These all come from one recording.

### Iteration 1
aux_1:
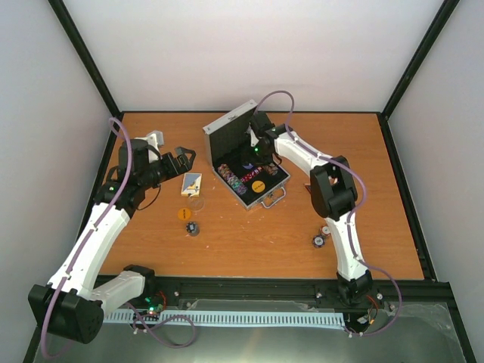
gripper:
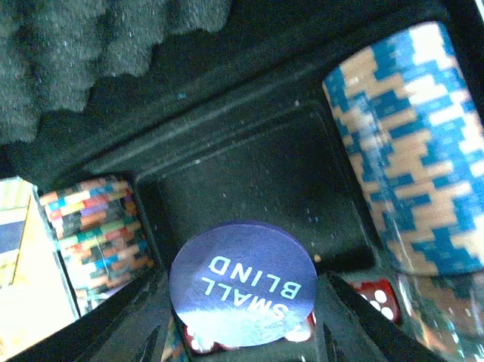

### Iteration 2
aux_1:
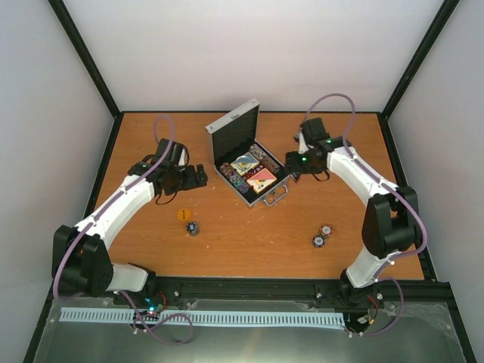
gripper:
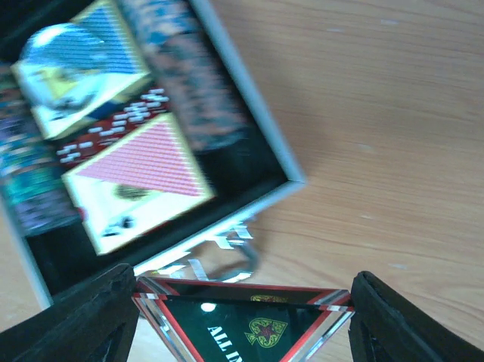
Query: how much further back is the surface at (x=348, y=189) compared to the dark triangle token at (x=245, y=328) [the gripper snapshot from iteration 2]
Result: 0.108 m.
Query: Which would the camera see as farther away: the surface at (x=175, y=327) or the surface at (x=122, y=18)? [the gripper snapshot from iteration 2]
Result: The surface at (x=122, y=18).
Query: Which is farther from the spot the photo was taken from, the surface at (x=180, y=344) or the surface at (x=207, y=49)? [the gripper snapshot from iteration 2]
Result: The surface at (x=207, y=49).
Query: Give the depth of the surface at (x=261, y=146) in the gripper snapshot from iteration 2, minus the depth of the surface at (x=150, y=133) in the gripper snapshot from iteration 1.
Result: 0.071 m.
